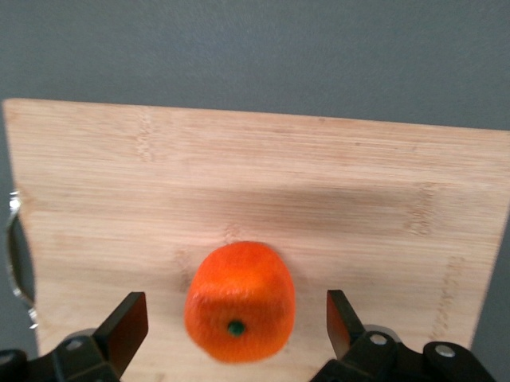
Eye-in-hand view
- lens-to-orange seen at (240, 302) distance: 165 millimeters
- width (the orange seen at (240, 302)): 64 millimeters
